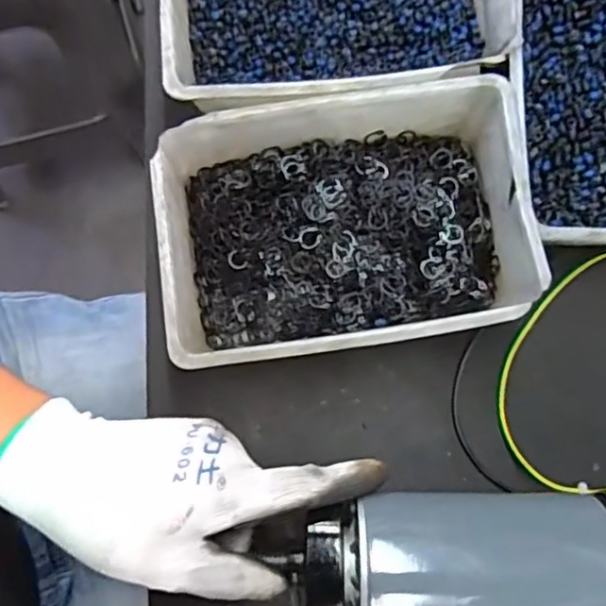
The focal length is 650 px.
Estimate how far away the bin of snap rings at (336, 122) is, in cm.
37.6
